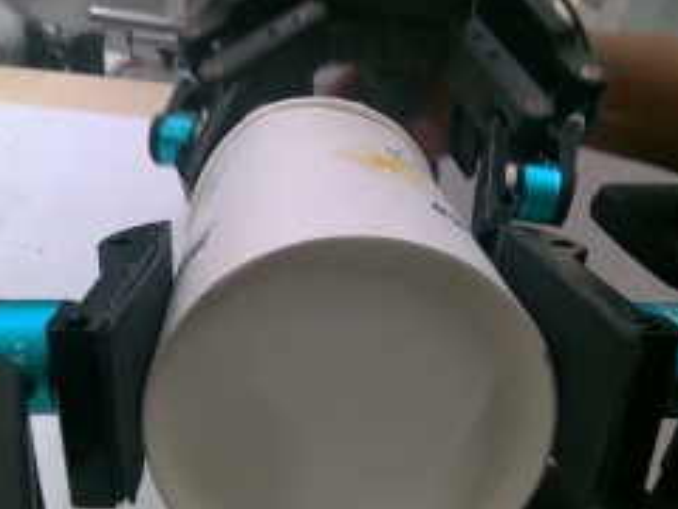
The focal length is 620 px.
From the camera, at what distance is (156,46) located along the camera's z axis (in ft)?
7.368

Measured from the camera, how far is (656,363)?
7.6 centimetres

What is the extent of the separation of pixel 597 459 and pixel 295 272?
45mm

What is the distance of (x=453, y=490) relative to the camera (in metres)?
0.086

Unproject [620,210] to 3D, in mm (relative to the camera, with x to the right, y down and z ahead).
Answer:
(154, -24, 355)

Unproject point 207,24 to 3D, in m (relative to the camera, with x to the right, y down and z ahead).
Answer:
(-0.042, -0.074, 0.194)

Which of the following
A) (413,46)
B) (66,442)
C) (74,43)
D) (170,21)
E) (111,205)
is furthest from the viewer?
(170,21)

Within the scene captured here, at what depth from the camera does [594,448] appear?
81 millimetres

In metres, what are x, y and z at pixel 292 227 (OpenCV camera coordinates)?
(-0.006, -0.003, 0.079)

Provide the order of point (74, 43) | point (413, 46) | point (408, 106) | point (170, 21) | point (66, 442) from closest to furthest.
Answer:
point (66, 442)
point (413, 46)
point (408, 106)
point (74, 43)
point (170, 21)

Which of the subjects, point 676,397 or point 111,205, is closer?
point 676,397

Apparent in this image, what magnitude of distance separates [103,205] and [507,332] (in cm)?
31.2

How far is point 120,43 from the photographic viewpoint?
2.207 metres

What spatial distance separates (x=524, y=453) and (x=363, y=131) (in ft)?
0.234

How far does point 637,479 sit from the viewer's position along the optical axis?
0.265ft

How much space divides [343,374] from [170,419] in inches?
0.92

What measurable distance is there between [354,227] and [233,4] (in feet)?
0.472

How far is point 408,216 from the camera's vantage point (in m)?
0.084

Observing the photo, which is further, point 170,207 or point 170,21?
point 170,21

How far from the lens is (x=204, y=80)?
0.181 m

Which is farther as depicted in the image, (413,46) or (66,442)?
(413,46)

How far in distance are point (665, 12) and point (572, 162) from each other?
4303mm

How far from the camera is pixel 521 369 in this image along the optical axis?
0.269ft
